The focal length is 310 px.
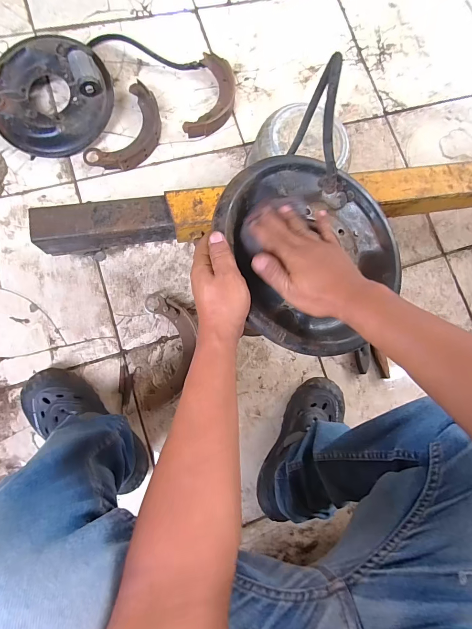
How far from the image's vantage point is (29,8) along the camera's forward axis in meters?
0.739

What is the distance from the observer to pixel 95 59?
0.695 meters

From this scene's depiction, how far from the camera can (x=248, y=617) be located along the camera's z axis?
11.20 inches

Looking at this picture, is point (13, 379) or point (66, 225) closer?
point (66, 225)

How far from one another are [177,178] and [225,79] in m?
0.271

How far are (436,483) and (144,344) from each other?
0.539 metres

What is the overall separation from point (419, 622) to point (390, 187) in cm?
63.1

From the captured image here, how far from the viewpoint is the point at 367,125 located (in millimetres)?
821

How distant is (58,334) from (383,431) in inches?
24.69

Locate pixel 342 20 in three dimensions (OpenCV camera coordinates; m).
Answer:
(0.288, -0.793, 0.849)

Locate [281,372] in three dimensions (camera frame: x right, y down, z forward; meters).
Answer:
(0.100, 0.126, 0.692)

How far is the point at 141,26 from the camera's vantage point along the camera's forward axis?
0.779m

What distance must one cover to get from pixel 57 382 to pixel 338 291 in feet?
1.733

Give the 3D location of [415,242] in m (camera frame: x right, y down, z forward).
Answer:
(0.453, -0.181, 0.794)

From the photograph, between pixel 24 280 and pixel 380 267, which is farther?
pixel 24 280

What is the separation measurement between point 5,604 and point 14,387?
1.790 feet

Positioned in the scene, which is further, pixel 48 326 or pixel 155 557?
pixel 48 326

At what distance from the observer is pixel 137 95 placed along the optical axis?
0.737 meters

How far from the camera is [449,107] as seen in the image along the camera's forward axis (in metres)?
0.846

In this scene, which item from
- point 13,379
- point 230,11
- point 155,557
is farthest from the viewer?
point 230,11

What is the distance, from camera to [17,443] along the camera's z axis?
0.611 m

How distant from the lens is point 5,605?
0.588 ft

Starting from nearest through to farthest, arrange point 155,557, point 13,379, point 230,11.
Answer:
point 155,557
point 13,379
point 230,11
